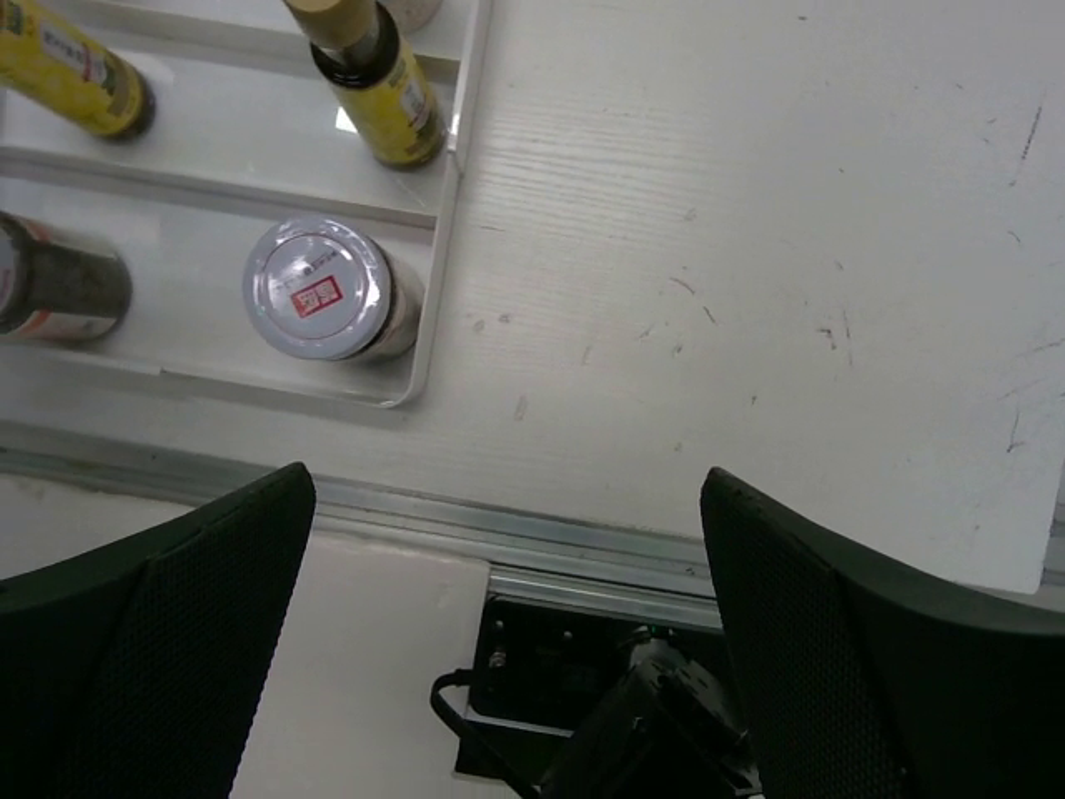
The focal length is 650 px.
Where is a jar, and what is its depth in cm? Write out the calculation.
Position in the image: (64, 282)
Edges: (65, 232), (65, 340)
Span in the image = 340 - 232 = 108 px
True span ~ 5.6 cm
Distance from the camera = focal length * true span / span in the image = 650 * 5.6 / 108 = 33.7 cm
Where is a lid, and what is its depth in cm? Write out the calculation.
Position in the image: (317, 275)
Edges: (243, 287), (390, 287)
Span in the image = 390 - 243 = 147 px
True span ~ 6.2 cm
Distance from the camera = focal length * true span / span in the image = 650 * 6.2 / 147 = 27.4 cm
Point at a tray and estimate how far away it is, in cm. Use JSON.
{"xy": [253, 145], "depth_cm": 36.3}
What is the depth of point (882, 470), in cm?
36.8
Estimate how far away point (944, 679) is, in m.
0.06
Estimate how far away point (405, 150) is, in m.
0.33
